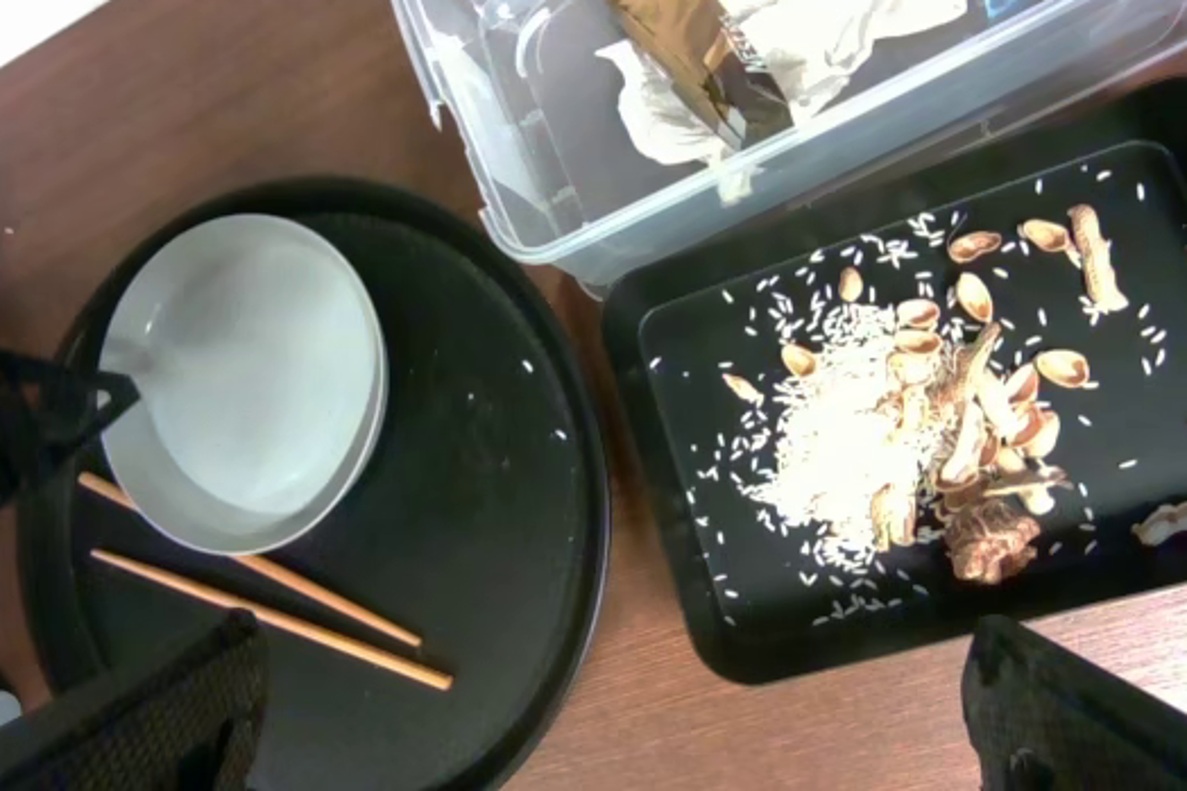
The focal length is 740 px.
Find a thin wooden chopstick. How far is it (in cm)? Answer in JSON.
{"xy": [168, 579], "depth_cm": 42.1}
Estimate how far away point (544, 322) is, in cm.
36.7
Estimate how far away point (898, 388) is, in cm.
33.3
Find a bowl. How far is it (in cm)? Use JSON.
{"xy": [243, 338], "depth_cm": 42.4}
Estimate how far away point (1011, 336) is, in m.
0.325
